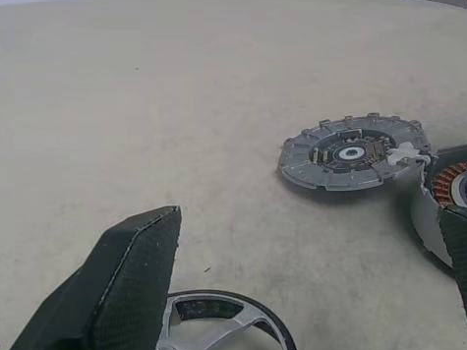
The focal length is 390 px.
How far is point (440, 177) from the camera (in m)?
0.190
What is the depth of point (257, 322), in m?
0.137
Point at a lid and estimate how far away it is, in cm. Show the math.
Position in the image: (352, 153)
Edge pixels: (280, 162), (428, 143)
Apparent size = sqrt((428 - 280)^2 + (162 - 143)^2) = 149 px
Real size: about 8.0 cm
Depth = focal length * real size / apparent size = 390 * 8.0 / 149 = 20.9 cm
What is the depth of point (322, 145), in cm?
23.3
